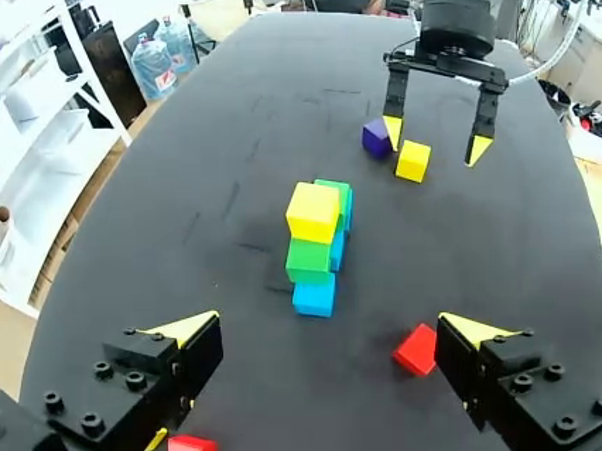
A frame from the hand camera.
Q: How much is the width of the yellow cube at 311,215?
A: 1.3 in
Q: Is the purple cube at 375,137 or the yellow cube at 311,215 the nearer one?
A: The yellow cube
Q: How much distance separates the camera from the red cube at 416,354?
A: 7.7 in
